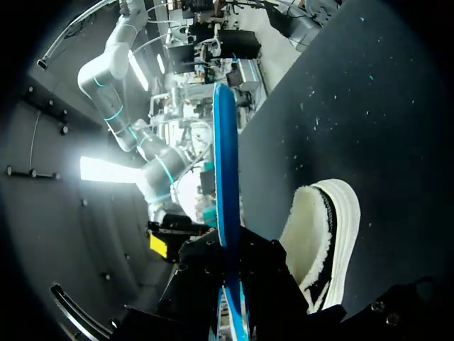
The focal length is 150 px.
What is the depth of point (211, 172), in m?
2.344
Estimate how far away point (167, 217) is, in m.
0.277
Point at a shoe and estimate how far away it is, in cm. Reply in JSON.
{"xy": [323, 234], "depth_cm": 11.1}
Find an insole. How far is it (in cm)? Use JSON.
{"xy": [223, 177], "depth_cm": 7.2}
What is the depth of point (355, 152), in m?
0.112
